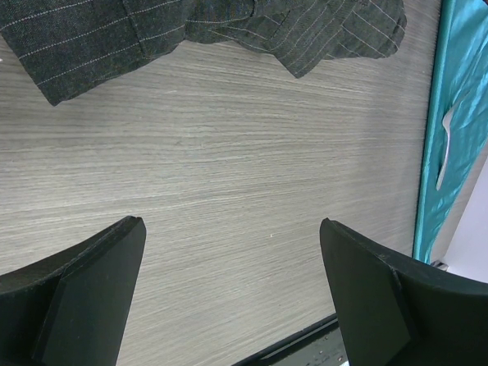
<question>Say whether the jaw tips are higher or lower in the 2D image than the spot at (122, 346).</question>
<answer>higher</answer>
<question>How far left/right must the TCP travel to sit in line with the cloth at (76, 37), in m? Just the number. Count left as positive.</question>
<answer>+0.065</answer>
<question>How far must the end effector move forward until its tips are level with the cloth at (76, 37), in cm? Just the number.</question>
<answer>5.4</answer>
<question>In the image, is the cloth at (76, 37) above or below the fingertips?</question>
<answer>above</answer>
